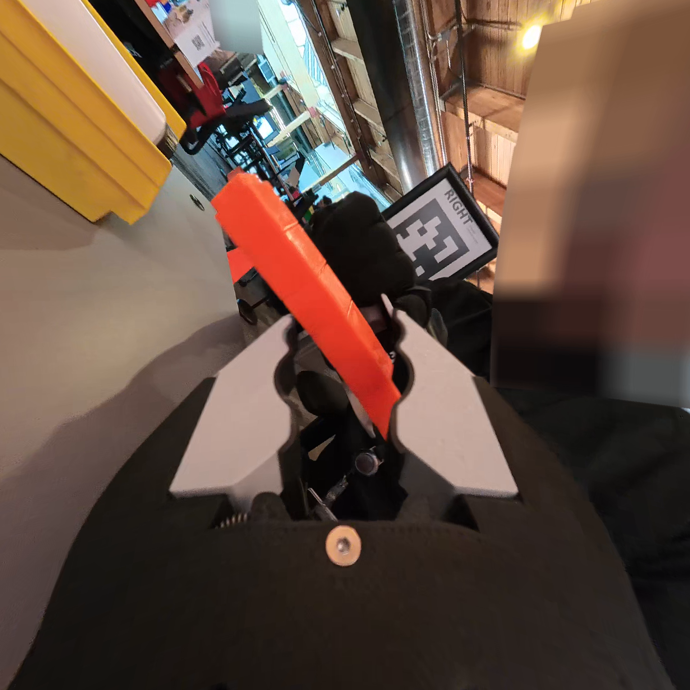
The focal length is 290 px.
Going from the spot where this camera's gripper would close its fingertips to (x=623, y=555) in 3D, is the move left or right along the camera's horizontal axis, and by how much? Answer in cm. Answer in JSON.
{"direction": "right", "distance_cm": 24.2}

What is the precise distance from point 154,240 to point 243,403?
1.248ft

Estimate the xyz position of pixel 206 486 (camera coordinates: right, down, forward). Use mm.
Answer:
(-30, 30, 62)

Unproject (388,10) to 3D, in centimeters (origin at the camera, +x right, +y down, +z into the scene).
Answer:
(47.9, -367.6, 317.9)

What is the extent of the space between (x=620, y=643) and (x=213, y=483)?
0.239 feet

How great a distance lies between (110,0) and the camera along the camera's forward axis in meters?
1.091

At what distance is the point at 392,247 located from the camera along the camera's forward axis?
20.3 cm

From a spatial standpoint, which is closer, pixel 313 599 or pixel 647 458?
pixel 313 599

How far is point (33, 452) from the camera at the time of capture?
14.9 cm

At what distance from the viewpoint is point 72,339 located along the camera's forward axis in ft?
0.659

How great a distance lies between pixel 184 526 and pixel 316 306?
0.081 m

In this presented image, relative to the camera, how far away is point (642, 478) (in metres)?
0.271

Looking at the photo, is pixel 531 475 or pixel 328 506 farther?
pixel 328 506

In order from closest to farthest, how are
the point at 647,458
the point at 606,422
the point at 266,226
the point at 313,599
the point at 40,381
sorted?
the point at 313,599, the point at 266,226, the point at 40,381, the point at 647,458, the point at 606,422

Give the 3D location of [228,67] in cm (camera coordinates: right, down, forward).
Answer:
(-87.7, -208.4, 217.6)

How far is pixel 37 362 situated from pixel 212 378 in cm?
16.4

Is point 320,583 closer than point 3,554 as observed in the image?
Yes

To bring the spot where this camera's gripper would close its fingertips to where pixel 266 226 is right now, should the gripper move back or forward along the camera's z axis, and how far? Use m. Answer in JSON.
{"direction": "back", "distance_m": 0.048}

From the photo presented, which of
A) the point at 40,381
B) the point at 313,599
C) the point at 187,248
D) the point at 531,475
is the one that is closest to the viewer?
the point at 313,599

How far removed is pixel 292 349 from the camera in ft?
0.404

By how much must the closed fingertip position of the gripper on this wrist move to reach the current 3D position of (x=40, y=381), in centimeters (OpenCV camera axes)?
(-17.9, 3.7, 1.8)

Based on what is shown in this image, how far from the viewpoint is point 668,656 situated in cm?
22.0

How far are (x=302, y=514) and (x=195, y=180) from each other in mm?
3768

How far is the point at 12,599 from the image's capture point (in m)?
0.118

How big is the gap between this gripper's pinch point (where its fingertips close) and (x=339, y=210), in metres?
0.090

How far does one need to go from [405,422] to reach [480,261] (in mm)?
726

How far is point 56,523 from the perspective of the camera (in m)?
0.142
